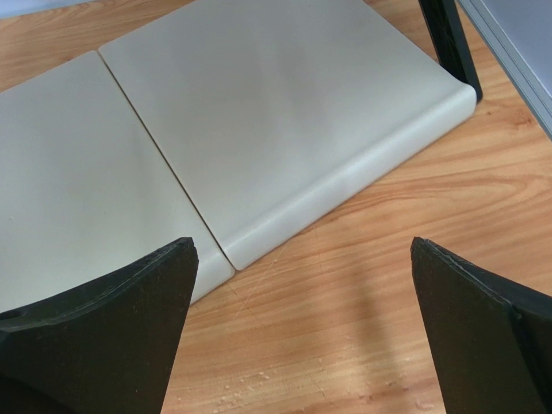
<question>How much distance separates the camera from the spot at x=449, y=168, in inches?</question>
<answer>11.2</answer>
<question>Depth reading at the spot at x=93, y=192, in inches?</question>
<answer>11.1</answer>
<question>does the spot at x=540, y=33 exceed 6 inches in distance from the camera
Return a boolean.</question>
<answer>true</answer>
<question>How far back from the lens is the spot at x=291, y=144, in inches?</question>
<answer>11.0</answer>
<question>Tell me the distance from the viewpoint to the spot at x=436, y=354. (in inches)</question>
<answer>4.7</answer>
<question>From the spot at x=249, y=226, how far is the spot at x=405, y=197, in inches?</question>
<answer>4.8</answer>
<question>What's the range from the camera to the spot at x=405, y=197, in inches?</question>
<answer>10.9</answer>
